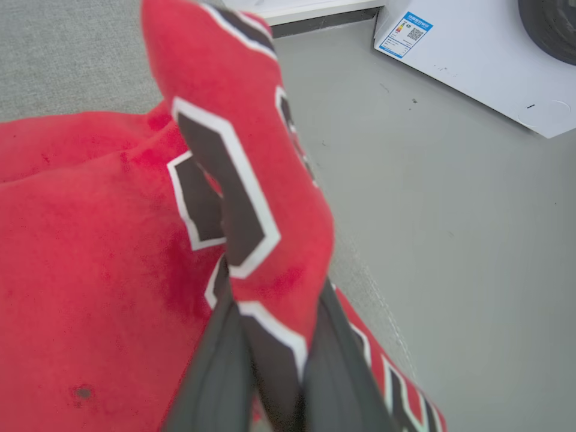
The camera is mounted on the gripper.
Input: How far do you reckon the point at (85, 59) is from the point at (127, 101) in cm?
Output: 3.7
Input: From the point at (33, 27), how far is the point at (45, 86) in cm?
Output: 4.6
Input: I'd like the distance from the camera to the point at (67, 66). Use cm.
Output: 16.4
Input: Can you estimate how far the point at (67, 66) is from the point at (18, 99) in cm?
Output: 3.4
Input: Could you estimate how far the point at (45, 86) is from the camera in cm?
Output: 15.6
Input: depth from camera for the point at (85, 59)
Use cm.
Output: 17.0
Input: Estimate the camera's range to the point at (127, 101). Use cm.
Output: 17.1
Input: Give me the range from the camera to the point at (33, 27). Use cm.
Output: 16.4
